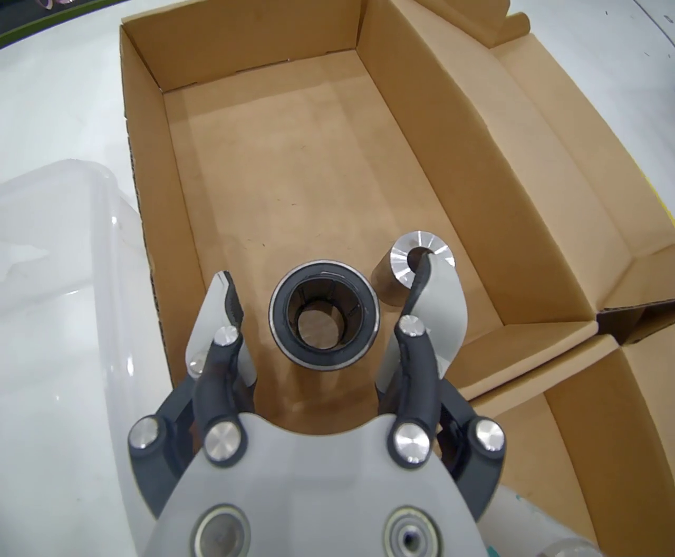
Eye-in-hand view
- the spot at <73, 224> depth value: 0.131 m
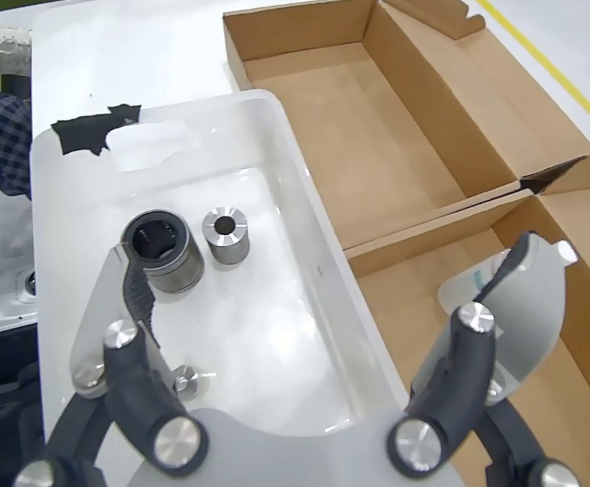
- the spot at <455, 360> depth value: 0.076 m
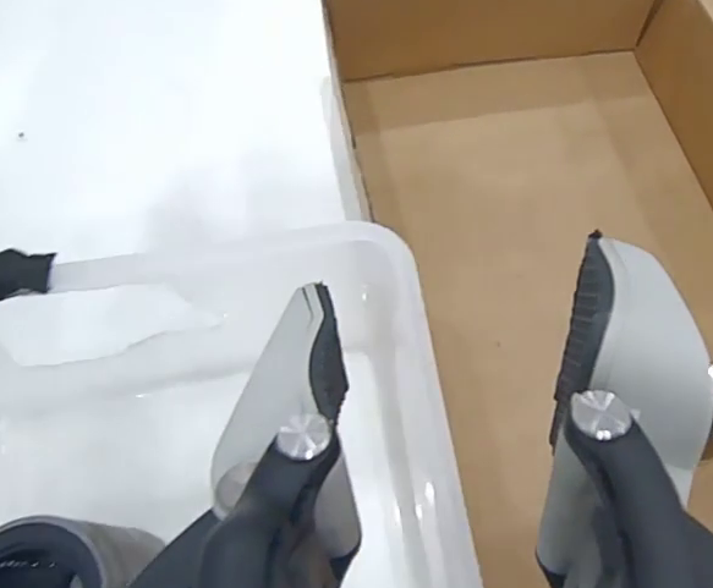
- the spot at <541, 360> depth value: 0.283 m
